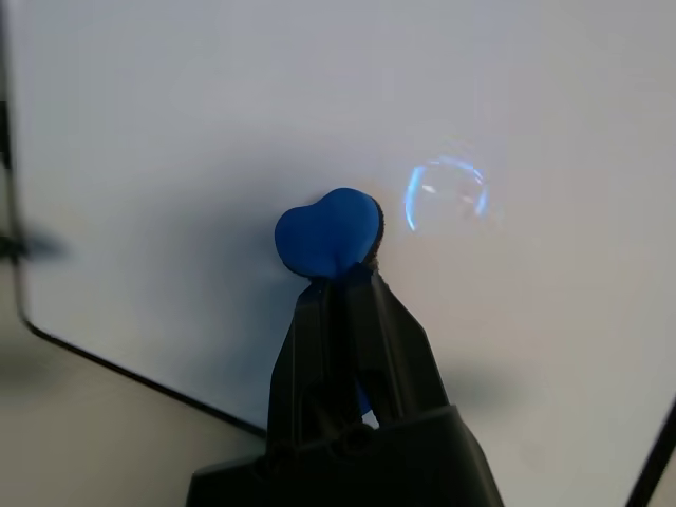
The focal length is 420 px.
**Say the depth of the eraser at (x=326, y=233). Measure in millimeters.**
~133 mm.

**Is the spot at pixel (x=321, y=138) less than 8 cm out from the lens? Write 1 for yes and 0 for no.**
0

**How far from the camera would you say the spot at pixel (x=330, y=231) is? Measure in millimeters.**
~133 mm.

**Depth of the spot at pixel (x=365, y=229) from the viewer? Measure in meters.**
~0.131 m.

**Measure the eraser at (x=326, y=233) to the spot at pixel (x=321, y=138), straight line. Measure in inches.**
~2.6 in.

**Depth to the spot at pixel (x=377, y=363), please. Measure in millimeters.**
~85 mm.

